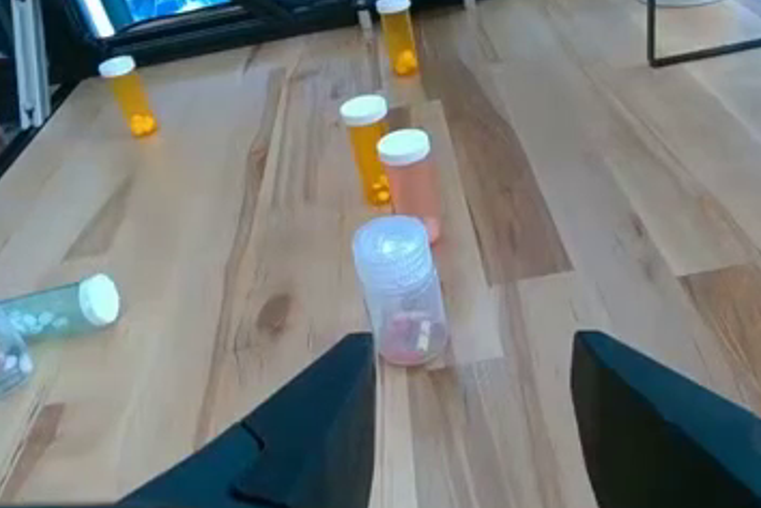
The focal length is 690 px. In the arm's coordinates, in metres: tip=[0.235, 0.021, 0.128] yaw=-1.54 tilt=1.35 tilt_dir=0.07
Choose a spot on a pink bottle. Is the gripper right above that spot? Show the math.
Pink bottle: pixel (403, 149)
Spot straight below the gripper: below the image
Gap right in the image ≈ -0.034 m
Gap up in the image ≈ 0.232 m
Image right, in the arm's axes = (cos(yaw), sin(yaw)) = (cos(-1.54), sin(-1.54)) = (0.031, -1.000)
Image up, in the arm's axes = (-sin(yaw), cos(yaw)) = (1.000, 0.031)
Move = gap right × image right + gap up × image up = -0.034 × (0.031, -1.000) + 0.232 × (1.000, 0.031) = (0.231, 0.041) m
Goal = tip + move = (0.235, 0.021) + (0.231, 0.041) = (0.466, 0.062) m
Distance to move = √(0.231² + 0.041²) = 0.235 m
Lined up (within 0.02 m)? 0.235 ≥ 0.02, so no
